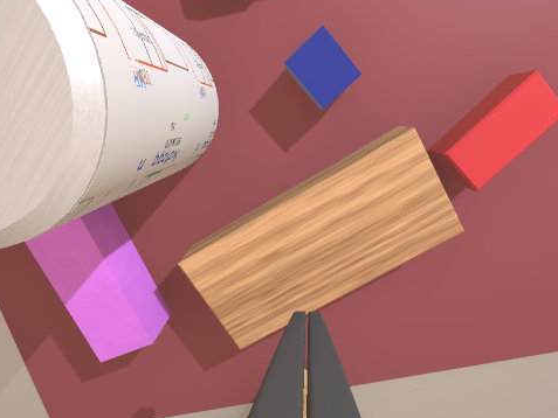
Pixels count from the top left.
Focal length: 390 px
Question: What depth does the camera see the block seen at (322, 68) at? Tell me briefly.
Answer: Somewhere near 6.6 in.

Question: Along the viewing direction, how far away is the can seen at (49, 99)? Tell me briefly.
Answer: About 3.0 in from the camera.

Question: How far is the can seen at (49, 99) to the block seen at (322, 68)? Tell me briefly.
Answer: It's about 4.6 in.

